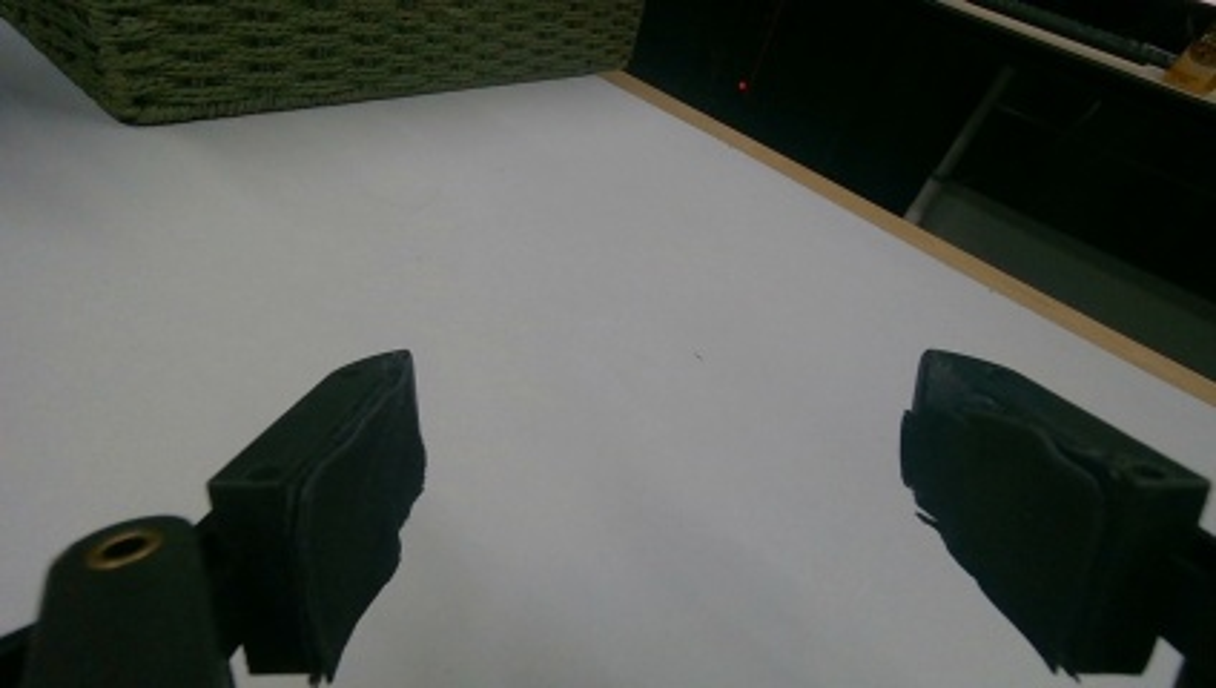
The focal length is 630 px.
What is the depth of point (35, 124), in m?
0.26
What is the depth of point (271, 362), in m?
0.20
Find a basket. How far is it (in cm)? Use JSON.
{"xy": [176, 61], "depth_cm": 27.4}
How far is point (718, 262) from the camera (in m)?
0.32
